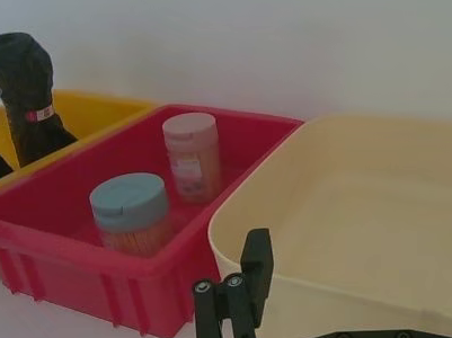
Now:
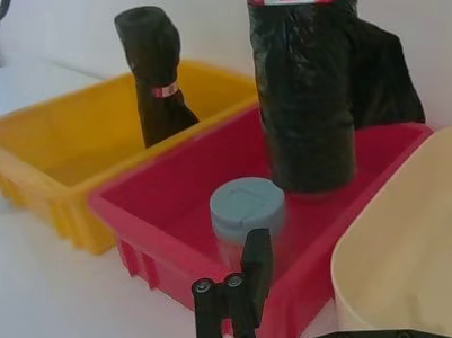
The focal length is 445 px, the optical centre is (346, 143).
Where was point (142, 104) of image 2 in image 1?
[15, 130]
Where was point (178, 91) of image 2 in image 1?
[54, 115]
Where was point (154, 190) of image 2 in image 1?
[34, 206]
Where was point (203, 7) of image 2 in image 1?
[76, 35]
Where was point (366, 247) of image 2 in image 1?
[247, 220]
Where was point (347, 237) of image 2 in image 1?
[224, 207]
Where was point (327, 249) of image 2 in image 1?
[206, 221]
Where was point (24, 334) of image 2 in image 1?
out of view
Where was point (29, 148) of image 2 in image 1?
out of view
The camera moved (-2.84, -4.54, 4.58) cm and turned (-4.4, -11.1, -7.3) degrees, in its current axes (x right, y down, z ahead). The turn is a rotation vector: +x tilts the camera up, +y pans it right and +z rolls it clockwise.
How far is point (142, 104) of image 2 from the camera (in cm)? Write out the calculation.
In image 1: (15, 130)
Lens distortion: too large to triangulate
Estimated depth ≈ 43.8 cm
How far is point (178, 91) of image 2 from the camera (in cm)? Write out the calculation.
In image 1: (54, 115)
Lens distortion: small
With the camera's turn undone = (54, 115) rotated by (4.4, 11.1, 7.3) degrees = (170, 56)
Shift in y = 56 - 91 = -35 px
Pixels from centre = 56 - 143 = -87 px
Depth = (focal length · move down - pixels from centre · move ahead) / shift = (445 · (-4.54) - (-87) · 4.58) / (-35) = (-2020.3 - (-398.46)) / (-35) = -1621.84 / (-35) = 46.3 cm
